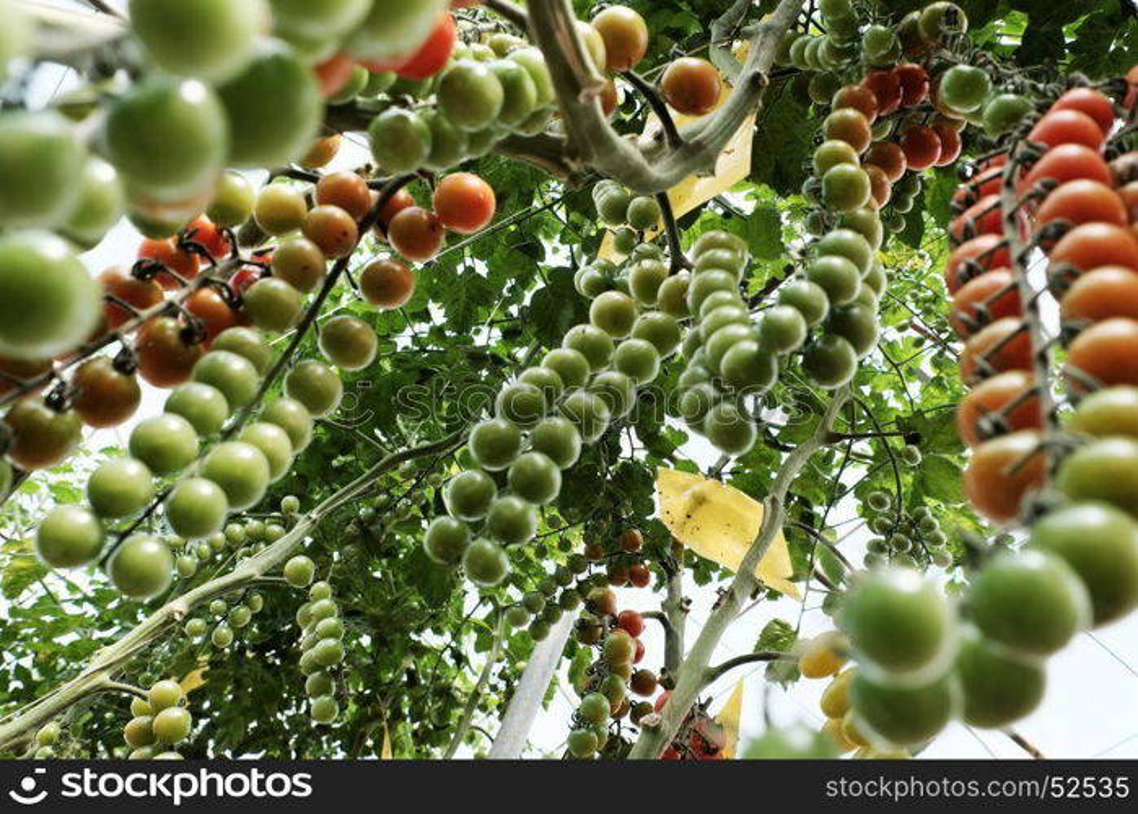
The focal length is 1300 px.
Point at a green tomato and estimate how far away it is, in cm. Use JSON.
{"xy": [168, 137], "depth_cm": 30.3}
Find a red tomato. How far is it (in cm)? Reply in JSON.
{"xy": [1083, 204], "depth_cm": 38.1}
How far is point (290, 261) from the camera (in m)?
0.455
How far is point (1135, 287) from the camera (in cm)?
35.0
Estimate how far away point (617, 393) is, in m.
0.483
